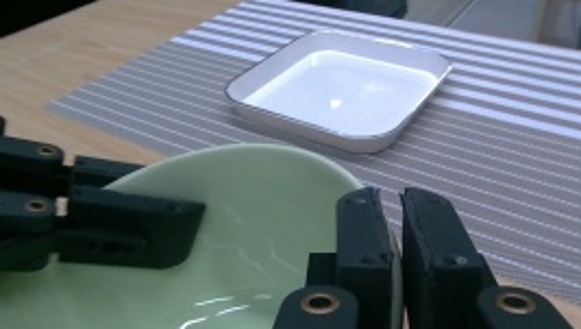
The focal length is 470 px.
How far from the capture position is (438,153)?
325mm

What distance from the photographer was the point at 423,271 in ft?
0.240

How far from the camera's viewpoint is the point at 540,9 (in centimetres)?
145.6

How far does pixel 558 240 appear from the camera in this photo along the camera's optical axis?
250mm

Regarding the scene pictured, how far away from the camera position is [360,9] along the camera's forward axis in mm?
1797

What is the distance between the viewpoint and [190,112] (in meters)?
0.406

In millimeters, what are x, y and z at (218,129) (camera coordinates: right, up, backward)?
(-54, 26, -379)

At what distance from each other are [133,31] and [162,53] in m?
0.079

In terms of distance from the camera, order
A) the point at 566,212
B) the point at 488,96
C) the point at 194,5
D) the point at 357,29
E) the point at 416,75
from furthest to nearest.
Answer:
1. the point at 194,5
2. the point at 357,29
3. the point at 416,75
4. the point at 488,96
5. the point at 566,212

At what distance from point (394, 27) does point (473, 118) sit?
0.633 ft

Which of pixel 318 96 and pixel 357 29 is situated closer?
pixel 318 96

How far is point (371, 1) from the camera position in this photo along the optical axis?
6.061ft

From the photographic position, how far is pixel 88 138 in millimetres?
389

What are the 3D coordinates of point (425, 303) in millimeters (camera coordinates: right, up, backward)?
(21, -22, -72)

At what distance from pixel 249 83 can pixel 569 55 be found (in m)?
0.298

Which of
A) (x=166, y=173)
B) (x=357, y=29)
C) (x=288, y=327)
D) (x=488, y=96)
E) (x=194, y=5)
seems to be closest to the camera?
(x=288, y=327)

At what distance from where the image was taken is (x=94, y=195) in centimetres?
12.8

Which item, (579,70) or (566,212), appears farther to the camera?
(579,70)

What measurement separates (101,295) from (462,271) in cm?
12.5

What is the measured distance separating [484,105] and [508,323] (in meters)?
0.339

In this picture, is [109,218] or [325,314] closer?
[325,314]

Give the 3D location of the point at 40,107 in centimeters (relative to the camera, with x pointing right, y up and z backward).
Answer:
(-21.0, 4.7, -43.5)

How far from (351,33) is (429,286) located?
1.520 feet
